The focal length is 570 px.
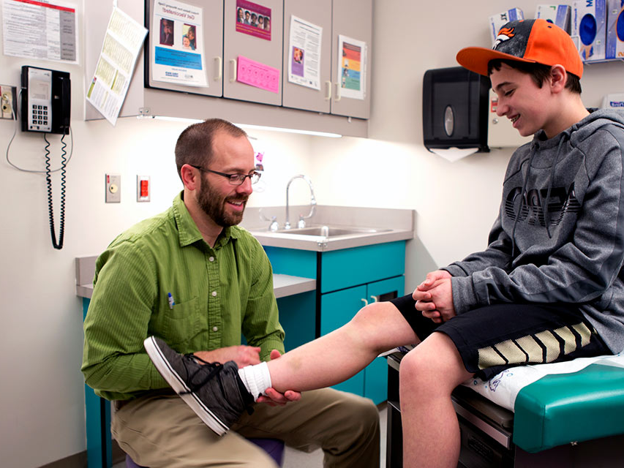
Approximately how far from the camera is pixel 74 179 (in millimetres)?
2181

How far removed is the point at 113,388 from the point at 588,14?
2389 millimetres

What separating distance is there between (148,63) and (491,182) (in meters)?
1.76

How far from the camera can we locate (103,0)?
83.3 inches

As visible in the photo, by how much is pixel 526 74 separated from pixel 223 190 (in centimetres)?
82

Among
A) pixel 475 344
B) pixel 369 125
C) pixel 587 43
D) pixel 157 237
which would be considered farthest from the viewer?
pixel 369 125

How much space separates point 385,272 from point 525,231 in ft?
4.96

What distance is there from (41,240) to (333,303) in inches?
50.0

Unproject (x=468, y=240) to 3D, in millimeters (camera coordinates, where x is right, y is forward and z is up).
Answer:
(817, 2996, -36)

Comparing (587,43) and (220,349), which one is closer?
(220,349)

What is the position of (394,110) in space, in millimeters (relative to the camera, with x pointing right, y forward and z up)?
(461, 3194, 688)

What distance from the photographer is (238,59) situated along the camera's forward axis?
2.37m

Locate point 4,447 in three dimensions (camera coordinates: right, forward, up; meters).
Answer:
(-1.13, 2.07, -0.78)

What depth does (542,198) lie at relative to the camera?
57.5 inches

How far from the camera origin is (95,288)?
143cm

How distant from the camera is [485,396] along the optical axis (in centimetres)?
123

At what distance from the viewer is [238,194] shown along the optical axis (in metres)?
1.56

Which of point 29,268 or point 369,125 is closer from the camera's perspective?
point 29,268

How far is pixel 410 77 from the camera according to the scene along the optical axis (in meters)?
3.11

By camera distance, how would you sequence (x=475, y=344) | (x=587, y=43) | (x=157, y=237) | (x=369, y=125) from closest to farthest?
(x=475, y=344) → (x=157, y=237) → (x=587, y=43) → (x=369, y=125)

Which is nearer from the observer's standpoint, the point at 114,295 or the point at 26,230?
the point at 114,295

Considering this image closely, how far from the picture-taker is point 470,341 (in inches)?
48.0

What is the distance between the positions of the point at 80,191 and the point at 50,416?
88 cm
